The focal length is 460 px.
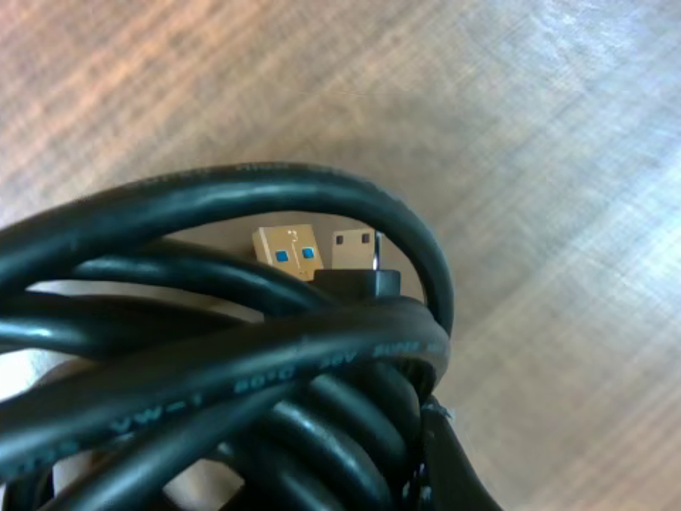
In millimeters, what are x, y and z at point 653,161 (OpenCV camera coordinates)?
(75, -23, 106)

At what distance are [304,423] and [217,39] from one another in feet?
0.25

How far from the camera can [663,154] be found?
0.11 metres

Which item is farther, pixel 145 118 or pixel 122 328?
pixel 145 118

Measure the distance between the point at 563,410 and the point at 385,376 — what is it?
0.07 m

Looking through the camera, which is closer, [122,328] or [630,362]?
[122,328]

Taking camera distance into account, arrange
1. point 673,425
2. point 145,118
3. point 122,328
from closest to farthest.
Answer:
point 122,328, point 145,118, point 673,425

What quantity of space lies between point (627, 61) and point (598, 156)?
0.02 metres

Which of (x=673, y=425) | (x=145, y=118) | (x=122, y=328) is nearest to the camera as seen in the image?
(x=122, y=328)

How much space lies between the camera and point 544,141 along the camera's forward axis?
103mm

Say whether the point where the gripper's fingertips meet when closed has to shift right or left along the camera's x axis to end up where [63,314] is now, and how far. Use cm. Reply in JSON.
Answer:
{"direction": "left", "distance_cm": 4.0}

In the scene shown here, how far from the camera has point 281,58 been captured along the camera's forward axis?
9.5cm

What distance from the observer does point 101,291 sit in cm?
9.6

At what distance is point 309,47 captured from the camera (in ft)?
0.31

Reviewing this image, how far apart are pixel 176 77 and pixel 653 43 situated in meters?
0.11

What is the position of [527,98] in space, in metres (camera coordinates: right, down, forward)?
(0.042, -0.035, 0.101)

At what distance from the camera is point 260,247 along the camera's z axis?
0.10 m

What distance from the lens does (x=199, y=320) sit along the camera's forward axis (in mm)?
67

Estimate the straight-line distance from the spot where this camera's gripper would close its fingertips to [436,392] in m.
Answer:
0.02

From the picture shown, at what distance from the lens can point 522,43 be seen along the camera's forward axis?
99 millimetres

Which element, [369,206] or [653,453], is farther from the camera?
[653,453]

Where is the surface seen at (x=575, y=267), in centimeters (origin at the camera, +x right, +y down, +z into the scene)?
(5.7, 0.3, 10.8)

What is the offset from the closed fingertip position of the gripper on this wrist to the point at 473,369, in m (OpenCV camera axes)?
(0.028, -0.007, 0.013)

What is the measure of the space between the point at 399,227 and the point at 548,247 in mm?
47

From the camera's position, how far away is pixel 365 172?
0.10 meters

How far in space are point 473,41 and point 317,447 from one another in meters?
0.09

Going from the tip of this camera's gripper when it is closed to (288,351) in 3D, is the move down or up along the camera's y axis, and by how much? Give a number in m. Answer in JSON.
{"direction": "up", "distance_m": 0.022}
